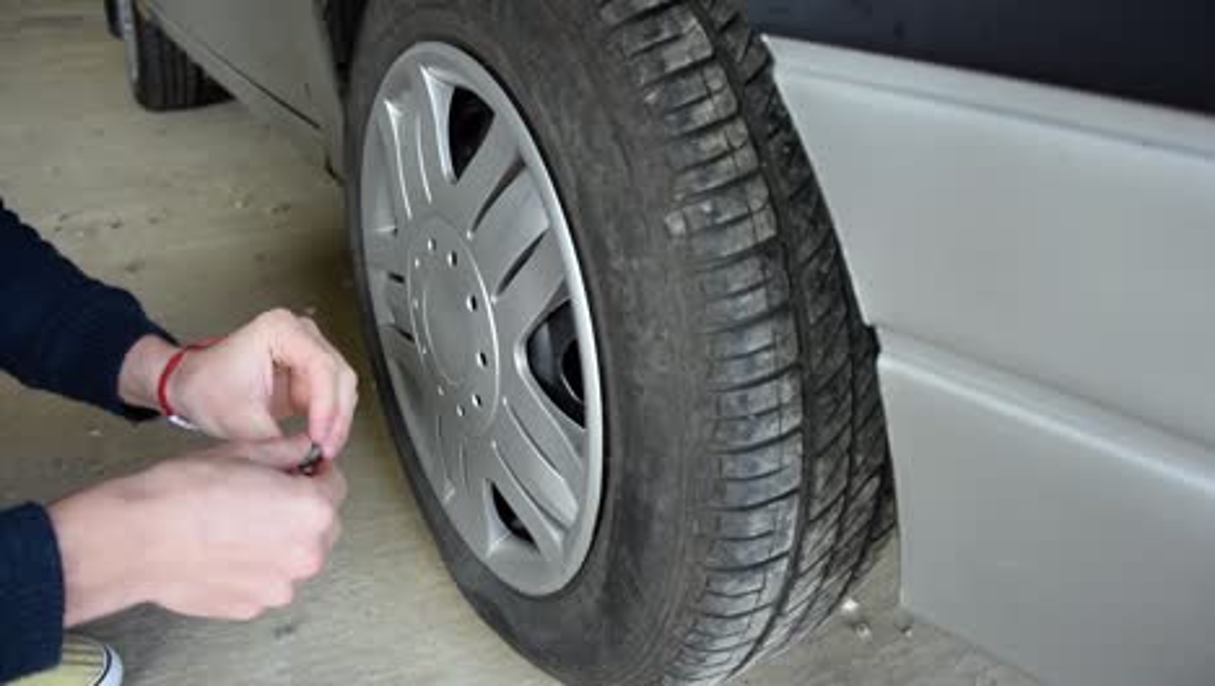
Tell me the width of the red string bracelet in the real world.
Around 0.05 m, I'd say.
